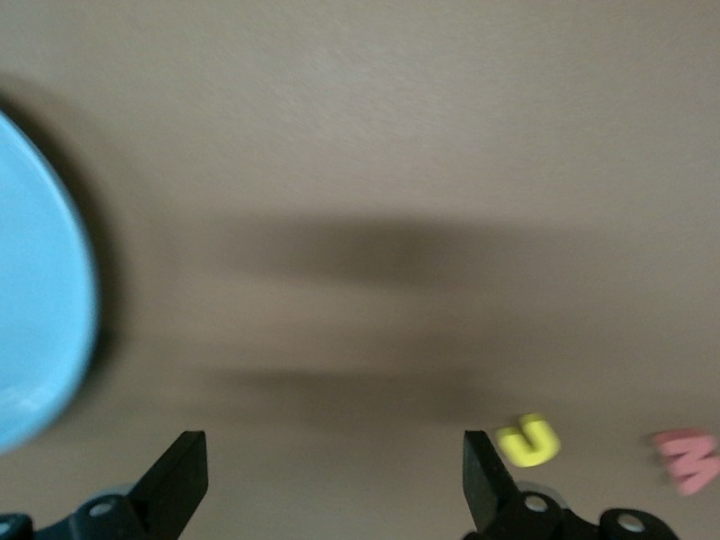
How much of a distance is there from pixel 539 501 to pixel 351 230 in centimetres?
13.9

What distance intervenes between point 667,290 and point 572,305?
0.152 feet

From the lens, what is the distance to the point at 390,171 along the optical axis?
20.3 centimetres

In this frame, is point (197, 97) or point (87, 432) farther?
point (87, 432)

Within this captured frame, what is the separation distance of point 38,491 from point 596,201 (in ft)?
1.12

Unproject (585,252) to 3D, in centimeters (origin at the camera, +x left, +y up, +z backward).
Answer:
(-10.7, 1.1, -20.8)

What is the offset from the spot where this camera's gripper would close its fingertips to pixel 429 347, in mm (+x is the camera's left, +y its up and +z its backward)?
(-44, 25, -59)

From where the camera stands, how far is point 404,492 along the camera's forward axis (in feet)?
0.80

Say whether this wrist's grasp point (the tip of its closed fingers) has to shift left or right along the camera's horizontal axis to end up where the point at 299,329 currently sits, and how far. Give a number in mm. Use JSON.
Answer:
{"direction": "left", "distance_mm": 22}

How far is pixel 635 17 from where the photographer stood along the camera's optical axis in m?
0.18

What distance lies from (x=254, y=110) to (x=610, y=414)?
23.5 cm

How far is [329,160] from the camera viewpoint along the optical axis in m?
0.20

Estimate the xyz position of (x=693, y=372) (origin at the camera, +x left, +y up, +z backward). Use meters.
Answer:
(-0.169, -0.050, -0.221)

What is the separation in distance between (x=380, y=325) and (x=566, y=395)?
10.4 cm

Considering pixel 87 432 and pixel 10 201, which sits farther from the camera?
pixel 87 432

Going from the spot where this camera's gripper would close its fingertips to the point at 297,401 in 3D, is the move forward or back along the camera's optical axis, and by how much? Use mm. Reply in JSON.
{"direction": "forward", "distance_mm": 68}

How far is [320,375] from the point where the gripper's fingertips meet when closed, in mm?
66

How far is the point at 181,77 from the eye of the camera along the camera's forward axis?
196 millimetres

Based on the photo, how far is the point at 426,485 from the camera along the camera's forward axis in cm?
24.3

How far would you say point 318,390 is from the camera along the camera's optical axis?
0.23m

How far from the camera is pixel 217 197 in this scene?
20.8cm

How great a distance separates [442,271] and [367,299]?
0.04 m

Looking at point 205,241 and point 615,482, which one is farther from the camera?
point 615,482

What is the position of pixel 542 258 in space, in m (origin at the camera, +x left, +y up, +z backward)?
(-0.086, 0.008, -0.210)

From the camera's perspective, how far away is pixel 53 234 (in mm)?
204
